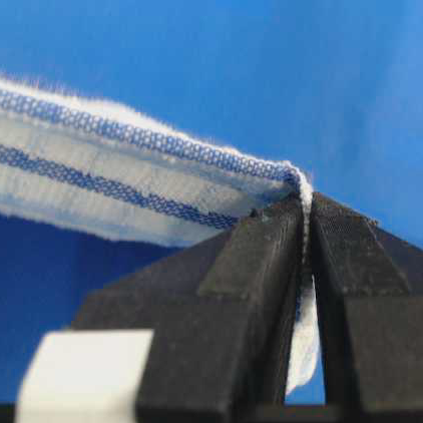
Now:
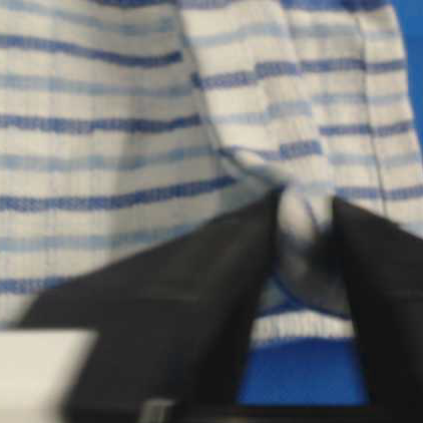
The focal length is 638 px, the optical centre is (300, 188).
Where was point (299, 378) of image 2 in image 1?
out of view
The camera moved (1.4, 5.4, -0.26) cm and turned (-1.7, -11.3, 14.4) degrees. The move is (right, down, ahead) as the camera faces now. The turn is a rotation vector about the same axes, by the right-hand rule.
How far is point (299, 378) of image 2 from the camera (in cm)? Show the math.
Match in image 1: out of view, so can't triangulate
Estimated depth: about 22.6 cm
